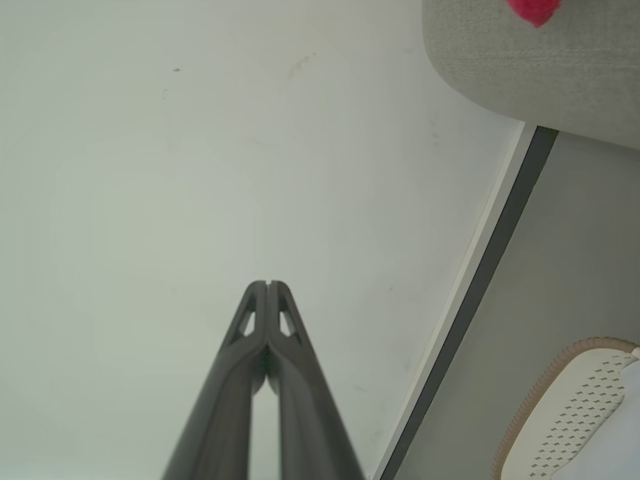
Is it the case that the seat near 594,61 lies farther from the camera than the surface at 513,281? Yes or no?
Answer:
no
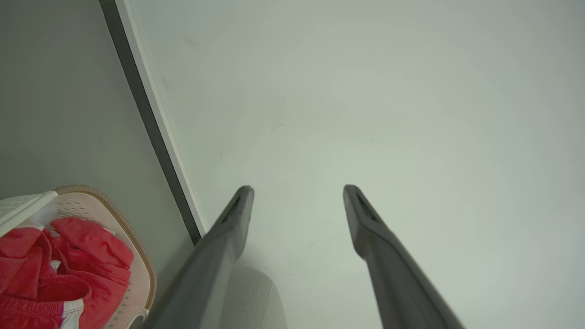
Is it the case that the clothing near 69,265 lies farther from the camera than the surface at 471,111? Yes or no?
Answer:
no
